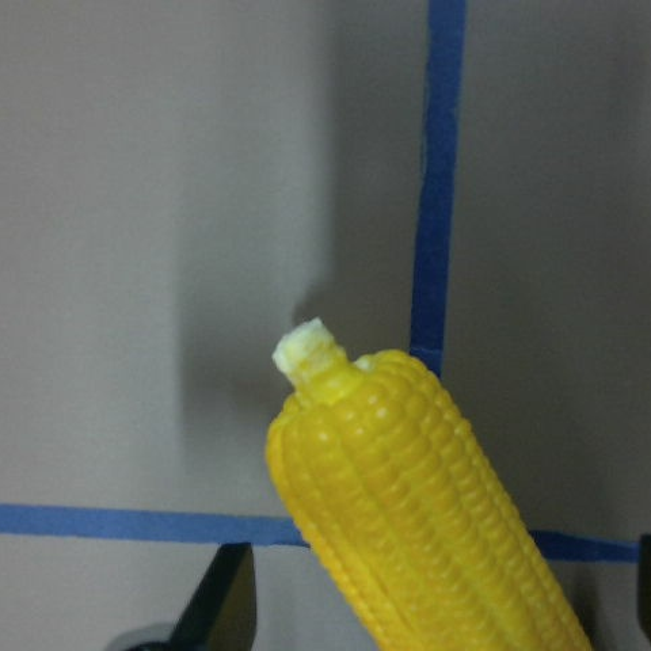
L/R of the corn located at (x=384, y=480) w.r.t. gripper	Left.
